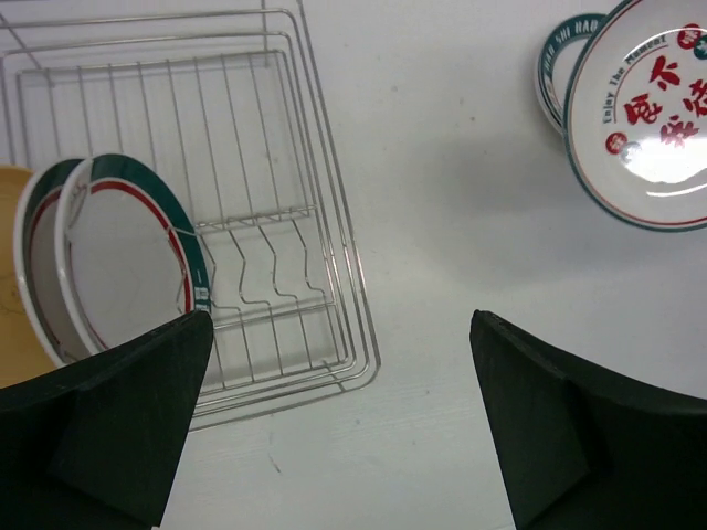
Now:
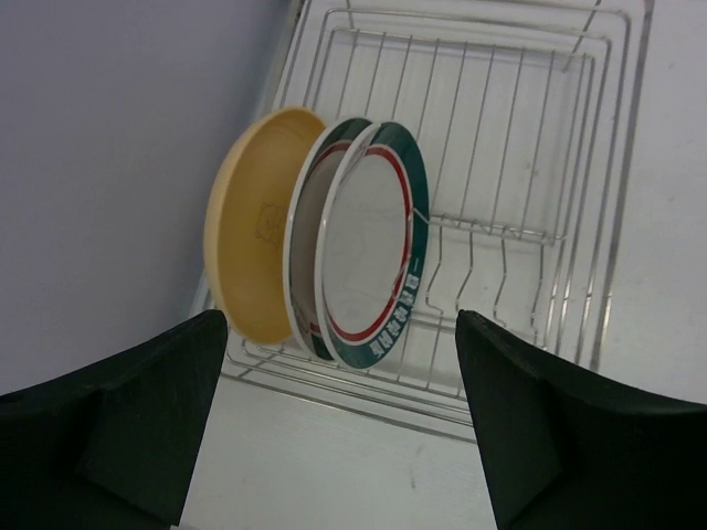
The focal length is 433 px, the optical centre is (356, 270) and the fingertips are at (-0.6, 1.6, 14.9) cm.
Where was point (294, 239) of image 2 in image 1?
[41, 300]
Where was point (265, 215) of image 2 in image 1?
[8, 288]
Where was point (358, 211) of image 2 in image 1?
[110, 248]
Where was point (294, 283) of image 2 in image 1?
[62, 341]
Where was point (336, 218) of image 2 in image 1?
[83, 263]
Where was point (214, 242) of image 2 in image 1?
out of view
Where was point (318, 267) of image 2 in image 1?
[77, 319]
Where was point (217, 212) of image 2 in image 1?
out of view
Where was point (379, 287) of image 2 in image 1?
[166, 311]
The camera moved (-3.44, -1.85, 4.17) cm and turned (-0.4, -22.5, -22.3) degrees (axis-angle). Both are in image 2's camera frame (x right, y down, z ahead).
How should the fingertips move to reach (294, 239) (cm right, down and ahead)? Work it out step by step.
In image 1: (41, 300)
Lens distortion: small, but the shift is too small to rely on once the turn is undone
Depth by eye ≈ 27.1 cm
Right of the camera = (x - centre x) · depth / focal length = (294 - 356) · 27.1 / 433 = -3.9 cm
Down from the camera = (y - centre y) · depth / focal length = (239 - 270) · 27.1 / 433 = -1.9 cm
Offset = (right, down, depth) - fingertips = (-3.9, -1.9, 27.1) - (-0.6, 1.6, 14.9) = (-3.3, -3.5, 12.2) cm
Between the fingers? no
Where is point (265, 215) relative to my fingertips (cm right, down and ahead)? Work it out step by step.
In image 1: (8, 288)
Lens distortion: too large to triangulate
Depth by eye ≈ 35.2 cm
Right of the camera = (x - centre x) · depth / focal length = (265 - 356) · 35.2 / 433 = -7.4 cm
Down from the camera = (y - centre y) · depth / focal length = (215 - 270) · 35.2 / 433 = -4.5 cm
Offset = (right, down, depth) - fingertips = (-7.4, -4.5, 35.2) - (-0.6, 1.6, 14.9) = (-6.8, -6.1, 20.3) cm
Between the fingers? no
